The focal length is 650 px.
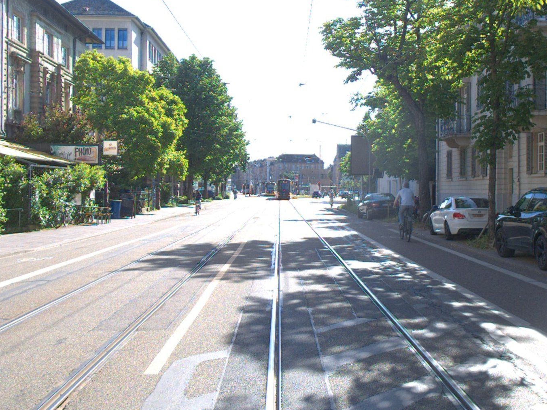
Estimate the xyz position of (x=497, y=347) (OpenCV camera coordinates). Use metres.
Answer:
(2.23, 1.35, 6.44)

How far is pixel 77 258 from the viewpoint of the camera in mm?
15412

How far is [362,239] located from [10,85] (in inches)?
1033

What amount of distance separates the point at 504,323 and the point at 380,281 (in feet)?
12.3

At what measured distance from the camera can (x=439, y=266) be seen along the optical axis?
13655 millimetres

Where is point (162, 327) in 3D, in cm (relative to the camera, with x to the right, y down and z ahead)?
(-125, 131, 744)

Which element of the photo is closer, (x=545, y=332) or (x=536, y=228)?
(x=545, y=332)

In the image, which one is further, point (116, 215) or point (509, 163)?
point (116, 215)

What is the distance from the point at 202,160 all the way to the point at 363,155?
86.1ft

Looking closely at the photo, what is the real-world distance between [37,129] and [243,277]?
29.0 m

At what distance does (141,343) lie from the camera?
6.65 m

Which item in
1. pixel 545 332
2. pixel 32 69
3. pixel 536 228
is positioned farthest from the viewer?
pixel 32 69

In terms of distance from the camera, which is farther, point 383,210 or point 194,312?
point 383,210

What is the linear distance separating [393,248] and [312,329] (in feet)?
35.6

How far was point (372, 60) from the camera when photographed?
24.9 meters

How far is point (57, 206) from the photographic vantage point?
27731 mm

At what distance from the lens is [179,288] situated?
10477 mm

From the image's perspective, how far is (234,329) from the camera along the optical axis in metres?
7.30

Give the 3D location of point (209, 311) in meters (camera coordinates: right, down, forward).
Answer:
(-0.81, 1.28, 8.35)

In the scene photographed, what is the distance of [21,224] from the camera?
25.7 m

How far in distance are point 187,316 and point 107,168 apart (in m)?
30.5

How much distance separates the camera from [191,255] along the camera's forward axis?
1554 cm

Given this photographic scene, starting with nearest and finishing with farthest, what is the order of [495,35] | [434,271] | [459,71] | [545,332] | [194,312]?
1. [545,332]
2. [194,312]
3. [434,271]
4. [495,35]
5. [459,71]
